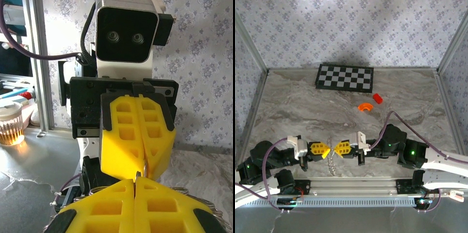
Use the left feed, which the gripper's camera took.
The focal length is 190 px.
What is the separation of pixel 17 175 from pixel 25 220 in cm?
14.3

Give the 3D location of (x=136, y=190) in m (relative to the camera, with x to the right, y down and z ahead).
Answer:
(0.008, 0.030, 0.077)

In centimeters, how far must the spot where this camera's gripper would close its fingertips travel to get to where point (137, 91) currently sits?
8.4

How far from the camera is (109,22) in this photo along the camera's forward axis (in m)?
0.13

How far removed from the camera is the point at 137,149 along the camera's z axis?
113 mm

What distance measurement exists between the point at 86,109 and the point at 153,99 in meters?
0.06

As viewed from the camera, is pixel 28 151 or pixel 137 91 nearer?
pixel 137 91

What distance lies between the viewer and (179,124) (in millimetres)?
702

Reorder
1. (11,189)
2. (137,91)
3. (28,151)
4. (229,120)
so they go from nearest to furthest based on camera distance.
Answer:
(137,91)
(11,189)
(28,151)
(229,120)

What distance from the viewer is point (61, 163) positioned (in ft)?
1.94

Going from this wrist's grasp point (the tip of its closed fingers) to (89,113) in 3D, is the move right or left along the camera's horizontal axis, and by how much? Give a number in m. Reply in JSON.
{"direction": "left", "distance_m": 0.033}

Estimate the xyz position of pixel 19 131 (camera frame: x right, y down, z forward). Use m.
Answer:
(-0.322, 0.049, 0.657)

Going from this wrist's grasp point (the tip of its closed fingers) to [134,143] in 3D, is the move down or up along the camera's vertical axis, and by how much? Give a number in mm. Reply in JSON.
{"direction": "up", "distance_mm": 19}

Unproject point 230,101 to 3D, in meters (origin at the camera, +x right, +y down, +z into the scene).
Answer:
(0.403, -0.054, 0.638)

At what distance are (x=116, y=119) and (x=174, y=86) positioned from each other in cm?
8.6

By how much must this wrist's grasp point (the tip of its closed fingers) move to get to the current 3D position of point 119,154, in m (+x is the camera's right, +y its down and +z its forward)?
(-0.007, -0.012, 0.022)

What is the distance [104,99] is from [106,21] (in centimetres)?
5.5

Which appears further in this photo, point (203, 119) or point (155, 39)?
point (203, 119)

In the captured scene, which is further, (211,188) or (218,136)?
(218,136)

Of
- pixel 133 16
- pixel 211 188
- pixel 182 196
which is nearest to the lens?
pixel 182 196

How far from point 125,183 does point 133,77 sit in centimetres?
12.3

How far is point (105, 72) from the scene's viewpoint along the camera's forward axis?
0.597 ft

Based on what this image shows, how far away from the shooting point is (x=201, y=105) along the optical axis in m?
0.66

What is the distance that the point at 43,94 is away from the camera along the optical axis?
0.68 m

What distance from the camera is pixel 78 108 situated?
0.17 meters

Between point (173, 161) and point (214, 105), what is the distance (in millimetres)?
250

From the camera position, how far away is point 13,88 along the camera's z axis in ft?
3.40
